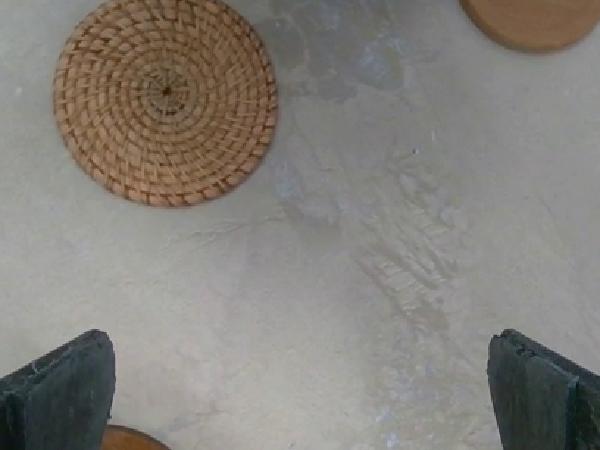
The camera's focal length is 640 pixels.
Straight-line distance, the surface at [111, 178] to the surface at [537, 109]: 8.9 inches.
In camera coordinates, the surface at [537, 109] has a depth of 13.7 inches.
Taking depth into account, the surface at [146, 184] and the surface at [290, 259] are 3.1 inches apart.
